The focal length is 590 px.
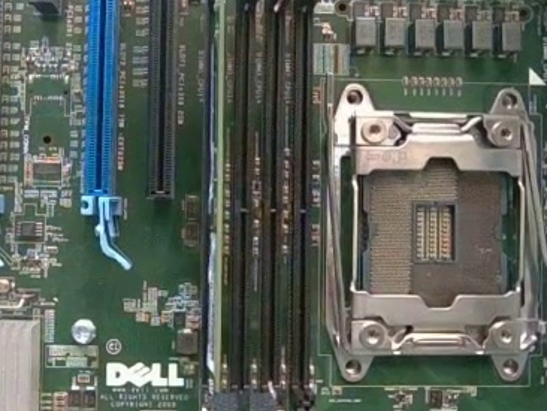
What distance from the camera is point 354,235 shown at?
20.9cm

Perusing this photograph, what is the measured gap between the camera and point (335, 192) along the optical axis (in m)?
0.21

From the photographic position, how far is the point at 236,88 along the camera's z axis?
0.21m

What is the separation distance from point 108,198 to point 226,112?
51mm

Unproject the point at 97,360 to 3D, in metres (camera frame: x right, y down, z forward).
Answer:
(-0.061, 0.054, 0.200)

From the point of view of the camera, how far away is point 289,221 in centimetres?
20.7

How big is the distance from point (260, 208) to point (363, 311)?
0.05 metres

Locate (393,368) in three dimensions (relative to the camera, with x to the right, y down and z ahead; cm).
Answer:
(4.2, 5.8, 21.4)

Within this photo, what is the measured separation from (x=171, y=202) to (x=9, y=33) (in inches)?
3.27

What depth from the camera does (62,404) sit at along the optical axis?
0.20 m

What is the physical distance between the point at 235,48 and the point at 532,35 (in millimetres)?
110

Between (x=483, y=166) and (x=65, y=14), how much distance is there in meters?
0.16

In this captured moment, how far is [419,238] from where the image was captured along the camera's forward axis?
8.42 inches

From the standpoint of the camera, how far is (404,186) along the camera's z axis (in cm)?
21.2

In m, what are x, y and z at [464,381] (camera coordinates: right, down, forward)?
(0.067, 0.063, 0.218)

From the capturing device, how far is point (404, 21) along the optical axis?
21.5cm

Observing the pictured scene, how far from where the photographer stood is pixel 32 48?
19.9cm

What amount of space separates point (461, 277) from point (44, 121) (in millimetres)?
157
